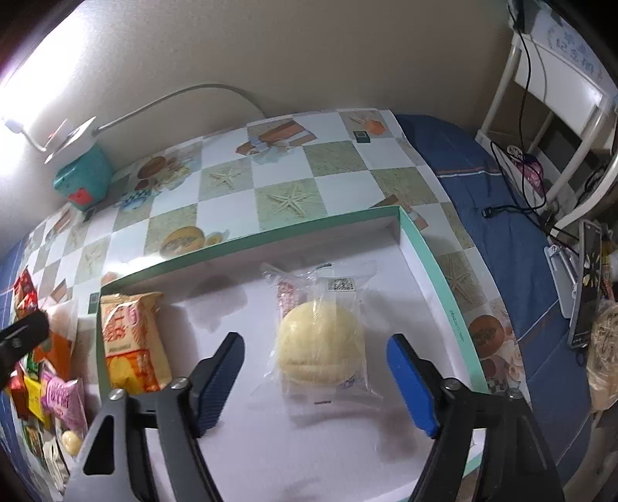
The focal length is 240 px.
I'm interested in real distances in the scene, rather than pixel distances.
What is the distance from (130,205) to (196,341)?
0.734ft

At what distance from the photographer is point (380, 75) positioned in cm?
27.3

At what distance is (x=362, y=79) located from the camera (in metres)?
0.277

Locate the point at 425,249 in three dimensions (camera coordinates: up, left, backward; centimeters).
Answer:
(1.9, -9.3, -18.1)

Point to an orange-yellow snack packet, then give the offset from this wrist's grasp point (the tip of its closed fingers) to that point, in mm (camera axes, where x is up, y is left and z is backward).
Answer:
(131, 340), offset (-14, 135, -3)

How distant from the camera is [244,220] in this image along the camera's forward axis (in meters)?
0.226

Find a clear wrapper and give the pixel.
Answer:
(321, 348)

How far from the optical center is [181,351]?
167 millimetres

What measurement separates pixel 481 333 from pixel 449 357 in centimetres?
4.7

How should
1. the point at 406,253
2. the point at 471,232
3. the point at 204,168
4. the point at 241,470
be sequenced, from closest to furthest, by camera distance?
the point at 241,470
the point at 406,253
the point at 471,232
the point at 204,168

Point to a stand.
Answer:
[564, 287]

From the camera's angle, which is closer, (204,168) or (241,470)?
(241,470)

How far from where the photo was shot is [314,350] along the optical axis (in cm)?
13.4

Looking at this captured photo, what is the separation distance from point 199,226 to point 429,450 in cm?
29.9

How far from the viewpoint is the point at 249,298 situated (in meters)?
0.189

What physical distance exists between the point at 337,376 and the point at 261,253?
0.375 ft

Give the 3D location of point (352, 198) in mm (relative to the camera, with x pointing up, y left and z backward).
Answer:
(77, -41, -238)

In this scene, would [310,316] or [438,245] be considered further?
[438,245]

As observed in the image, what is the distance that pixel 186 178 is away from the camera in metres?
0.258

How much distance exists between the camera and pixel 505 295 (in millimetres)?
193
